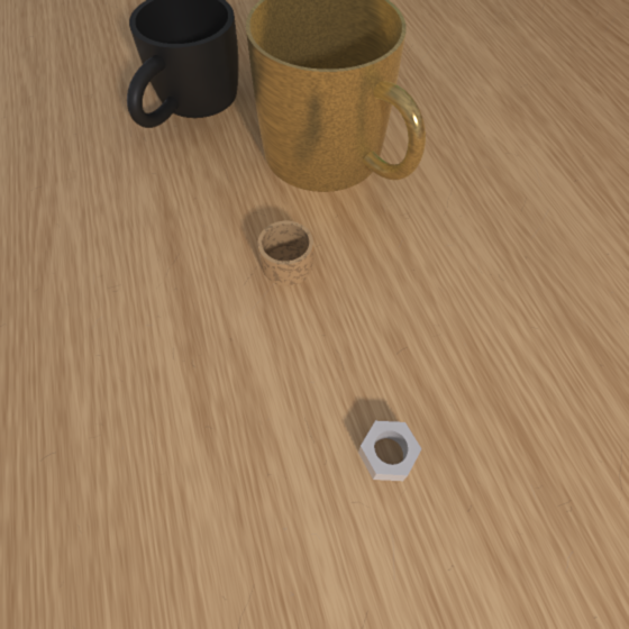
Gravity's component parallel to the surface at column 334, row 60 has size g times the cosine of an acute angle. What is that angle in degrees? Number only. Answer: 2
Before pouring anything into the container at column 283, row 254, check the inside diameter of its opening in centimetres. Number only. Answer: 2.8
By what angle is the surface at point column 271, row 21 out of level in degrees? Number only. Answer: 89
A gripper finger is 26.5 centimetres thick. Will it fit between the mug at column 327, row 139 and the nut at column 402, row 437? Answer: nope
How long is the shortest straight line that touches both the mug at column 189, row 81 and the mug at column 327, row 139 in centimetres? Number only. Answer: 3.6
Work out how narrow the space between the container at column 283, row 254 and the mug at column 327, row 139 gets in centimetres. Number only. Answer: 4.7
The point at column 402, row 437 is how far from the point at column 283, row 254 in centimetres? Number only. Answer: 13.6
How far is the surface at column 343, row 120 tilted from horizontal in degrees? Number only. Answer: 89
